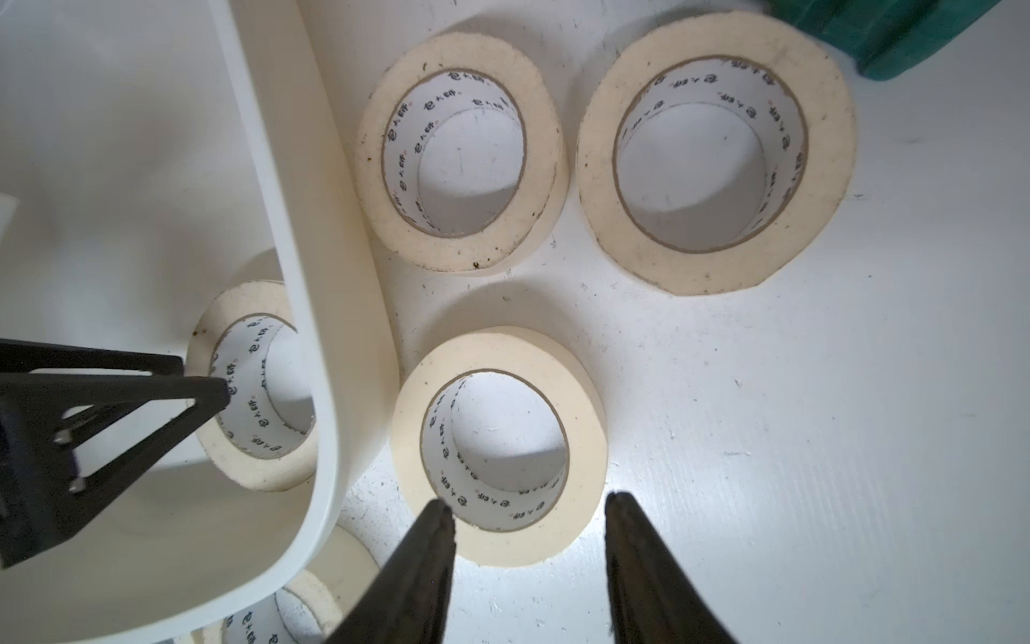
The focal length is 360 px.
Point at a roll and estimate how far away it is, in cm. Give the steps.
Location: (738, 61)
Opposite edges: (600, 84), (829, 220)
Apparent span = √((829 − 600)² + (220 − 84)²) = 266 px
True span ≈ 11.5 cm
Distance from the camera = focal length × true span / apparent span = 360 × 11.5 / 266 = 15.6 cm
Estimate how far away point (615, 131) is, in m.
0.171
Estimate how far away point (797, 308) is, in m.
0.190
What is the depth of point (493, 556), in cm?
19.1
